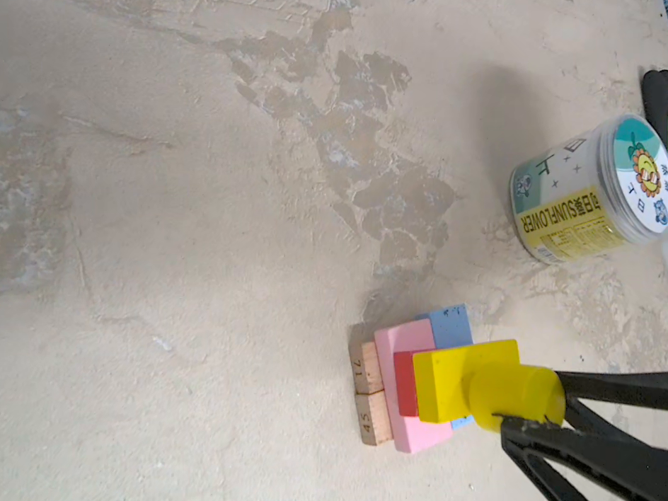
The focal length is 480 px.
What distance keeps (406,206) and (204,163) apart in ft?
0.415

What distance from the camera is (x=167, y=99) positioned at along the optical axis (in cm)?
24.8

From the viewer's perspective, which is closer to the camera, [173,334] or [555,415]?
[555,415]

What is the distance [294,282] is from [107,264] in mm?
87

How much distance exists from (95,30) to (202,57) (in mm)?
49

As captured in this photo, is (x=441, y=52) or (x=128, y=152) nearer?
(x=128, y=152)

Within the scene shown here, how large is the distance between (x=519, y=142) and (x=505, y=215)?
6.7 centimetres

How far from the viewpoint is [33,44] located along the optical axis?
0.742ft

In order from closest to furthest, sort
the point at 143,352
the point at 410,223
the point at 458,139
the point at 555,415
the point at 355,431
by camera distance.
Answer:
the point at 555,415
the point at 143,352
the point at 355,431
the point at 410,223
the point at 458,139

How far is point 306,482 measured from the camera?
0.242 m

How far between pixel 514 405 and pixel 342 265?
0.121 m

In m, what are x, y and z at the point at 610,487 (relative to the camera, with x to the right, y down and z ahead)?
(0.090, 0.072, 0.146)

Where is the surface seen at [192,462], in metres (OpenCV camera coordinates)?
(-0.061, 0.088, 0.221)

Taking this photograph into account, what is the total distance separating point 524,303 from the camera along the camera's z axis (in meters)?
0.341

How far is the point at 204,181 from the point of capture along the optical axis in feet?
0.817

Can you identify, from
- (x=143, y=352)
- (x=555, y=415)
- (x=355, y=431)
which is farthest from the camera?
(x=355, y=431)

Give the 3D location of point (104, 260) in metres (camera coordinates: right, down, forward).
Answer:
(-0.099, 0.004, 0.221)

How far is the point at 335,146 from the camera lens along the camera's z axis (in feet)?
0.950

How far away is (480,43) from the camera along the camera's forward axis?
0.377 metres

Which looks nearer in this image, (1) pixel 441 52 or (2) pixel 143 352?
(2) pixel 143 352

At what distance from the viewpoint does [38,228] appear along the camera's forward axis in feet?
0.699

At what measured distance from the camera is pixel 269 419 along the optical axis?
0.239 meters

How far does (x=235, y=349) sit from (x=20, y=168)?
4.53 inches
